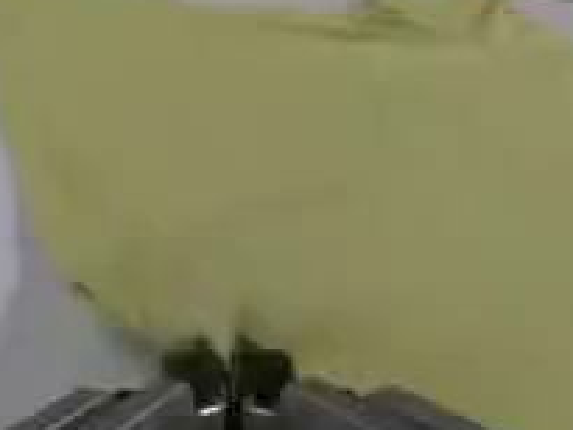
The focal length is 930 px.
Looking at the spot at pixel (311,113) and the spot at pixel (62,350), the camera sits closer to the spot at pixel (62,350).
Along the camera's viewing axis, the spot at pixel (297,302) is 14 inches out.
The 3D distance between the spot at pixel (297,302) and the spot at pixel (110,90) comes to 7 inches.
